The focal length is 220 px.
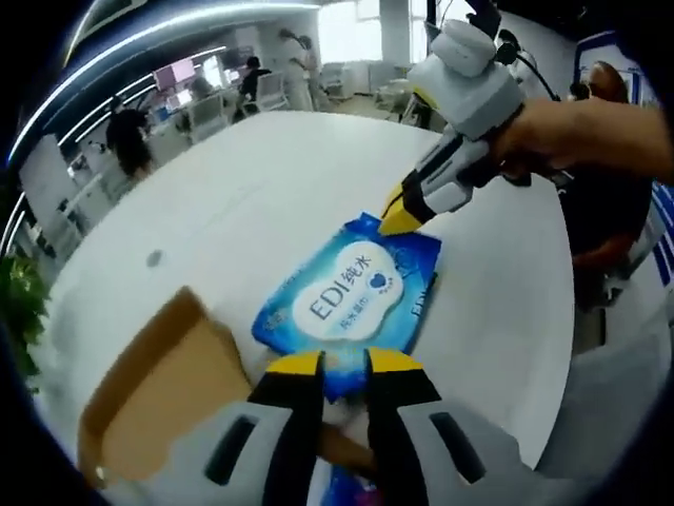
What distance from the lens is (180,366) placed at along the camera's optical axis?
6.28 inches

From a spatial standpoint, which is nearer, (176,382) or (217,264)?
(176,382)

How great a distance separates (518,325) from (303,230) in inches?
11.73

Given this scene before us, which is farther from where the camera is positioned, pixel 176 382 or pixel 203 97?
pixel 203 97

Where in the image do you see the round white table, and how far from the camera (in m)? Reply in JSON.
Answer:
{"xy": [273, 178], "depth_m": 0.398}

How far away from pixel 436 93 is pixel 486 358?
0.769 feet

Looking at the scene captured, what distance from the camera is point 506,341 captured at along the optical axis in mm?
177

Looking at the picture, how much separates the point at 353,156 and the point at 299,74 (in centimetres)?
268.2

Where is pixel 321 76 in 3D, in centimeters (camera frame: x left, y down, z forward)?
(45.8, -338.1, 332.3)

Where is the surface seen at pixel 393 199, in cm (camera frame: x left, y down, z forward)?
(-4.8, -5.2, 21.7)

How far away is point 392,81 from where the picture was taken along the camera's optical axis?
66.49 inches

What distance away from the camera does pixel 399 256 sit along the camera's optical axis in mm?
216

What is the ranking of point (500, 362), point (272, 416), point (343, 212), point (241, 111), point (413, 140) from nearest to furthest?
point (272, 416), point (500, 362), point (343, 212), point (413, 140), point (241, 111)

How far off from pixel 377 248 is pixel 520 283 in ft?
0.647

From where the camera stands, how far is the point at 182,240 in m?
0.304

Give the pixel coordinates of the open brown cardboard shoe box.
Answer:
(159,401)

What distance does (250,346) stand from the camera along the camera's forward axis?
19.5cm

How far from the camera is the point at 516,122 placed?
0.102 meters

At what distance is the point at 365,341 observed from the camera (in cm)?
16.4
